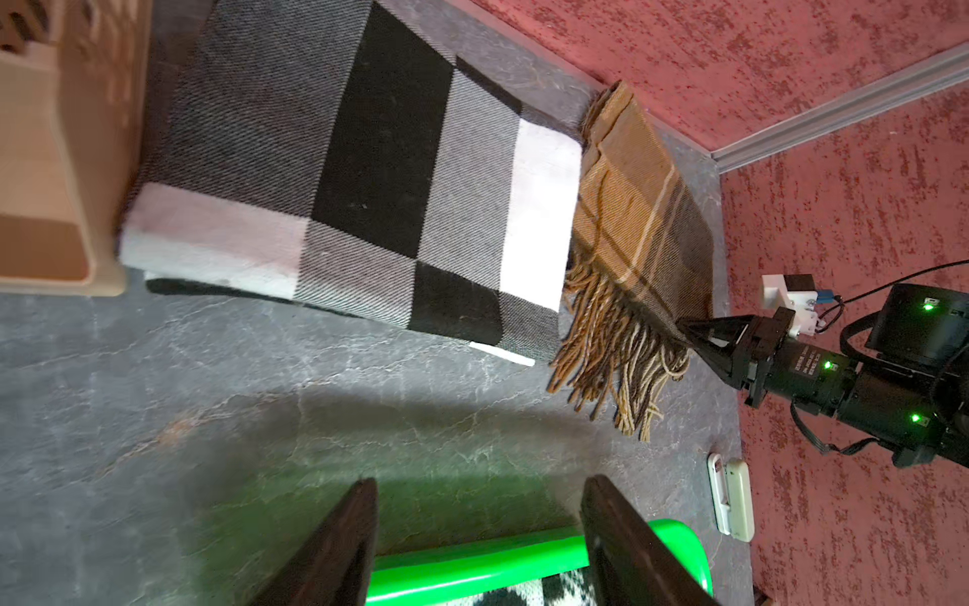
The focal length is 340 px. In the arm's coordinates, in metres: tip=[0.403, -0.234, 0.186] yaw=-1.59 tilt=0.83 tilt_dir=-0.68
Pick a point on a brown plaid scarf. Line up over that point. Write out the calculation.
Brown plaid scarf: at (640, 210)
Where the gripper would land: (344, 410)
Error right in the image ≈ 0.323 m
Error up in the image ≈ 0.198 m
Image right, in the arm's axes = (cos(yaw), sin(yaw)) = (cos(-1.59), sin(-1.59)) = (-0.019, -1.000)
Image up, in the arm's axes = (-sin(yaw), cos(yaw)) = (1.000, -0.019)
Move = error right × image right + error up × image up = 0.323 × (-0.019, -1.000) + 0.198 × (1.000, -0.019) = (0.192, -0.327) m
New position = tip + move = (0.403, -0.234) + (0.192, -0.327) = (0.595, -0.561) m
Distance to move = √(0.192² + (-0.327)²) = 0.379 m
Lined up before moving (within 0.02 m)? 0.379 ≥ 0.02, so no
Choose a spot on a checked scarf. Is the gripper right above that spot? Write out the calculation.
Checked scarf: at (367, 173)
Where the gripper would land: (344, 410)
Error right in the image ≈ 0.002 m
Error up in the image ≈ 0.156 m
Image right, in the arm's axes = (cos(yaw), sin(yaw)) = (cos(-1.59), sin(-1.59)) = (-0.019, -1.000)
Image up, in the arm's axes = (-sin(yaw), cos(yaw)) = (1.000, -0.019)
Move = error right × image right + error up × image up = 0.002 × (-0.019, -1.000) + 0.156 × (1.000, -0.019) = (0.156, -0.005) m
New position = tip + move = (0.403, -0.234) + (0.156, -0.005) = (0.559, -0.239) m
Distance to move = √(0.156² + (-0.005)²) = 0.156 m
Lined up (within 0.02 m)? 0.156 ≥ 0.02, so no
